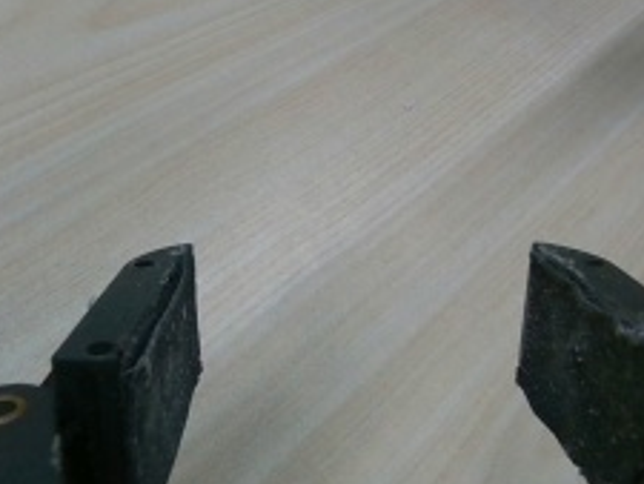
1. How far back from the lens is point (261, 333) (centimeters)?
About 15.7cm
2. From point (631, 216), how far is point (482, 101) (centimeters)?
About 6.3cm
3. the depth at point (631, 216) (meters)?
About 0.209m
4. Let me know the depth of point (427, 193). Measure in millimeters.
About 193mm
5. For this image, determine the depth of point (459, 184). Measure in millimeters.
About 198mm
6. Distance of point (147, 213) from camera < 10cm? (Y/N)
N
